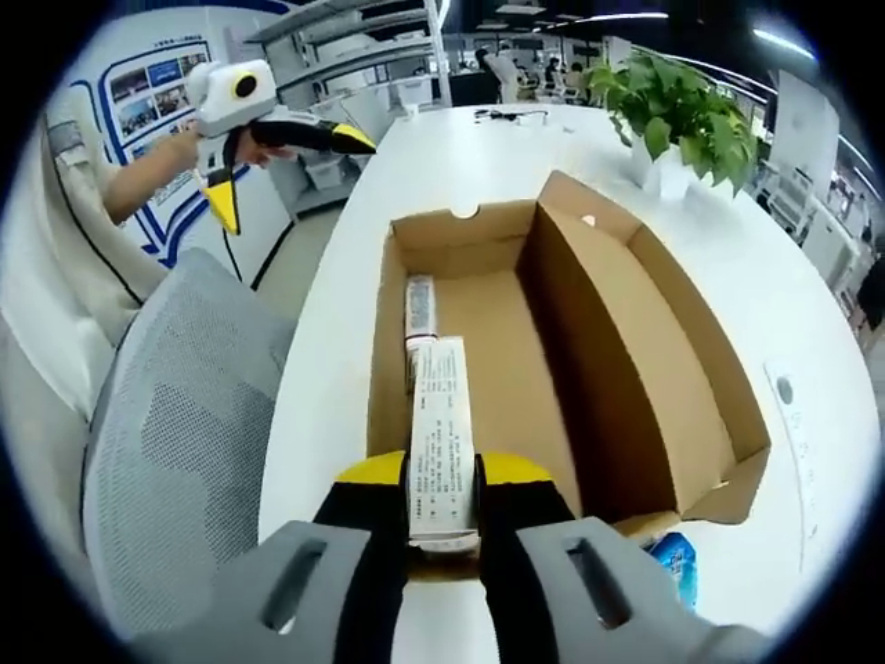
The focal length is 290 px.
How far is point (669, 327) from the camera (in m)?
0.225
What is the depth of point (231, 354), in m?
0.259
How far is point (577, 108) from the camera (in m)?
1.114
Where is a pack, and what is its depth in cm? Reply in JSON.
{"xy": [443, 436], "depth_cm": 12.1}
